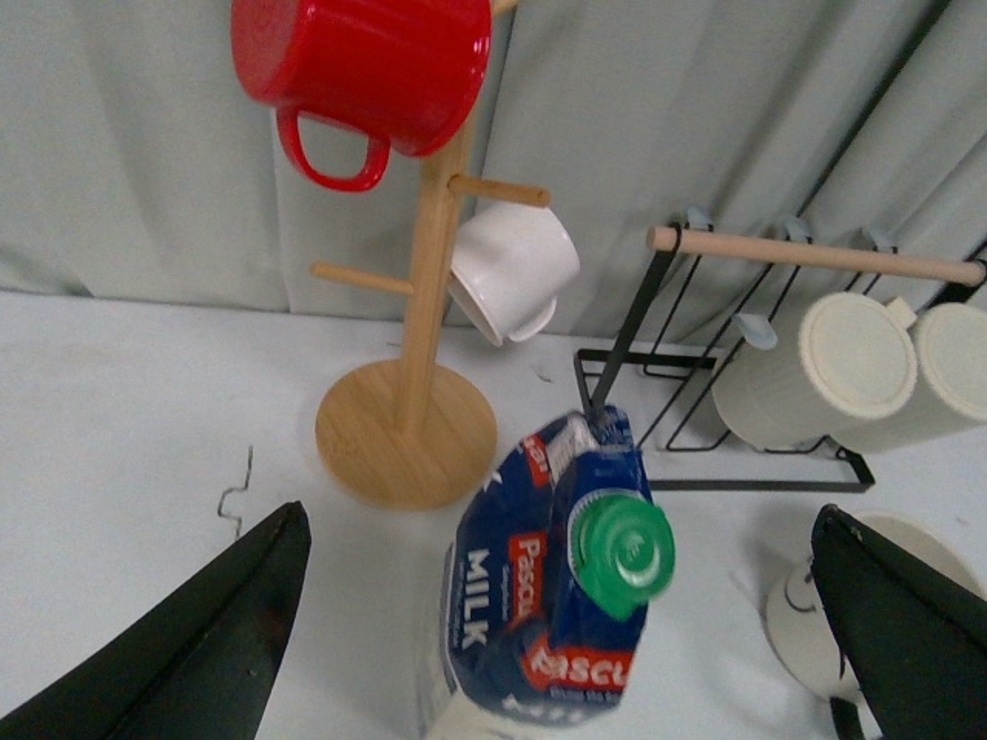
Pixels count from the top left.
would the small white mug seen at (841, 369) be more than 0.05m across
Yes

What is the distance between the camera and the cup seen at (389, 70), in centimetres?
Roughly 20.6cm

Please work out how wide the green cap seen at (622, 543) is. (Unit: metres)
Roughly 0.032m

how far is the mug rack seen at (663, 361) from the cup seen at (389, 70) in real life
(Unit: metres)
Roughly 0.384m

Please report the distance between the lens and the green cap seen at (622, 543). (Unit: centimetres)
Roughly 17.5cm

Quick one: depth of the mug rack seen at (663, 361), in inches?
Roughly 21.0in

